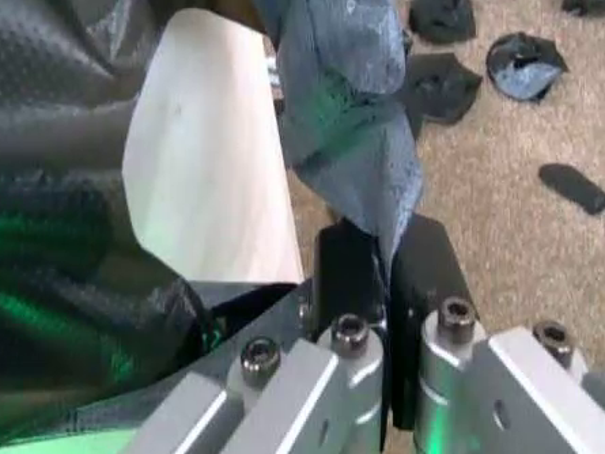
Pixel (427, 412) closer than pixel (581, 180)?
yes
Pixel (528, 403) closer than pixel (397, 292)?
yes
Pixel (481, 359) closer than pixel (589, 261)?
yes
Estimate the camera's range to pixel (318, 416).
75 mm
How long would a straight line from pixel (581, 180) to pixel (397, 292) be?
324 mm
